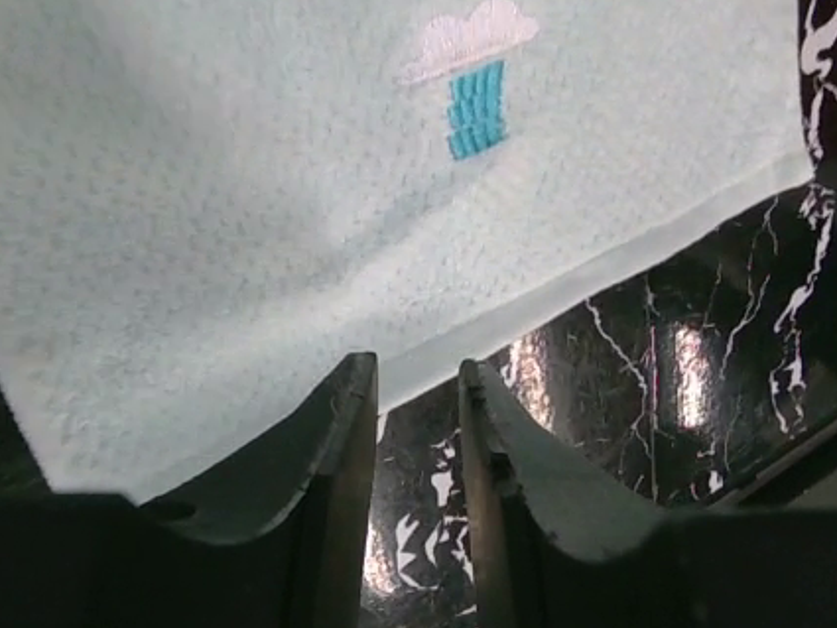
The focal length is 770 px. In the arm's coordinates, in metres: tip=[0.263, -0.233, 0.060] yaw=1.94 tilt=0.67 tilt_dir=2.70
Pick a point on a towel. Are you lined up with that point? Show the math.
Towel: at (229, 95)
Spot straight below the gripper: (326, 295)
Gap right in the image ≈ -0.020 m
Gap up in the image ≈ 0.049 m
Image right, in the arm's axes = (cos(yaw), sin(yaw)) = (cos(1.94), sin(1.94)) = (-0.361, 0.933)
Image up, in the arm's axes = (-sin(yaw), cos(yaw)) = (-0.933, -0.361)
Move = gap right × image right + gap up × image up = -0.020 × (-0.361, 0.933) + 0.049 × (-0.933, -0.361) = (-0.038, -0.036) m
New position = tip + move = (0.263, -0.233) + (-0.038, -0.036) = (0.225, -0.269) m
Length of the move = √((-0.038)² + (-0.036)²) = 0.052 m
Lined up (within 0.02 m)? 0.052 ≥ 0.02, so no
